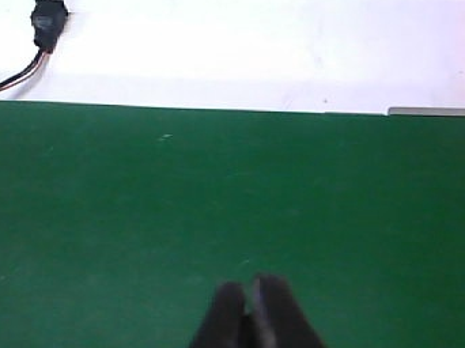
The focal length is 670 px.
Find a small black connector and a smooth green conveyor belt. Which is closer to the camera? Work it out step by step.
Small black connector: at (50, 12), depth ~ 47.1 cm
Smooth green conveyor belt: at (8, 246), depth ~ 31.5 cm
Compare the depths: 31.5 < 47.1
Answer: smooth green conveyor belt
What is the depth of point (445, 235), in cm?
29.9
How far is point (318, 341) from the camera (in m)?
0.09
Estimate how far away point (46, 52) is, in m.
0.46
